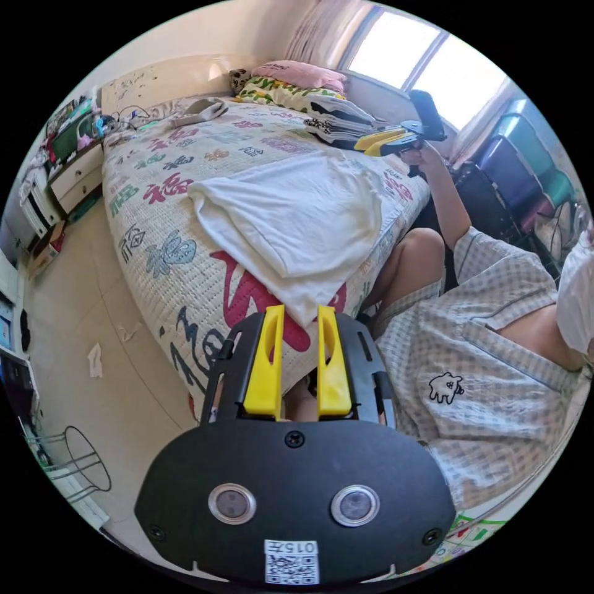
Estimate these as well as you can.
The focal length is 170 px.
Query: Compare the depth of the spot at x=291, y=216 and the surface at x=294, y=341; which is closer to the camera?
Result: the surface at x=294, y=341
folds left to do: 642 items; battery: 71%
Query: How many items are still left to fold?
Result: There are 642 items left to fold.
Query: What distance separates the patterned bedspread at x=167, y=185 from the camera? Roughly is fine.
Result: approximately 27 centimetres
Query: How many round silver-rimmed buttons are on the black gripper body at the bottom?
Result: There are two round silver-rimmed buttons on it.
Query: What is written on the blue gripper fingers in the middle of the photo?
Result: The gripper fingers are yellow, not blue, and no writing can be seen on them.
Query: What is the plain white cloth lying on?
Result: The plain white cloth is lying on the bed, on top of the patterned bedspread.
